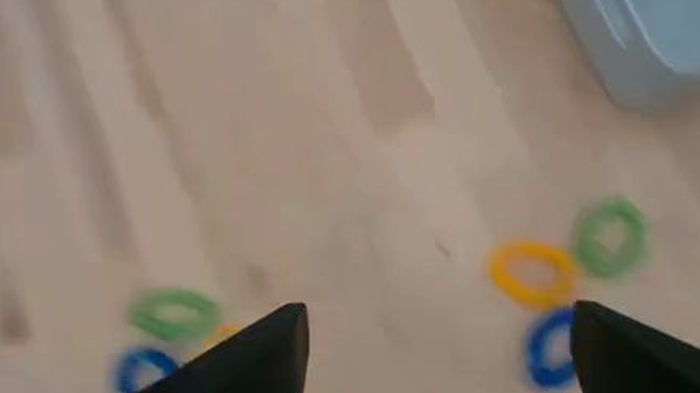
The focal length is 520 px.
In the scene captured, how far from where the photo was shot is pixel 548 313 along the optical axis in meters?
0.334

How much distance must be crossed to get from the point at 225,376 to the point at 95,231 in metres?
0.350

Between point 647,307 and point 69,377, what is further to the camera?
point 69,377

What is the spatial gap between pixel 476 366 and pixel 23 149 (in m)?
0.361

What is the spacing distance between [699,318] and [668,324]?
0.069 feet

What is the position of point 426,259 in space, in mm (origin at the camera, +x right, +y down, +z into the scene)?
(53, 43, 351)

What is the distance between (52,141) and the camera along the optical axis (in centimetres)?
39.9

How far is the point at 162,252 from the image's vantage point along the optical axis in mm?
372

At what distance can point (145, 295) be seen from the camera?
0.366 m

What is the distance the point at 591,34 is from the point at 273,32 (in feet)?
0.742

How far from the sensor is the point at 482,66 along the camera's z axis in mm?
376

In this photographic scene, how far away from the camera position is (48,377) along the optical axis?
0.362 meters

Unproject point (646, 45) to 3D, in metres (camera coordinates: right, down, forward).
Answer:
(0.171, -0.087, 0.292)

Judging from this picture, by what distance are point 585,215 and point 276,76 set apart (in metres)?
0.241

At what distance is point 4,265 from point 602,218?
422 millimetres

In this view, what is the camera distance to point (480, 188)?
1.173 feet

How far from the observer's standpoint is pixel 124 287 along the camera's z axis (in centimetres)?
37.0

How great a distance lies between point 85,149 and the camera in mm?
394

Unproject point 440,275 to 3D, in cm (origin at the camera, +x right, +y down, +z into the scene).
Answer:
(6.2, 5.4, 34.8)

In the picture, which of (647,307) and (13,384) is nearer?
(647,307)

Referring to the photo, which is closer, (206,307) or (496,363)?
(496,363)
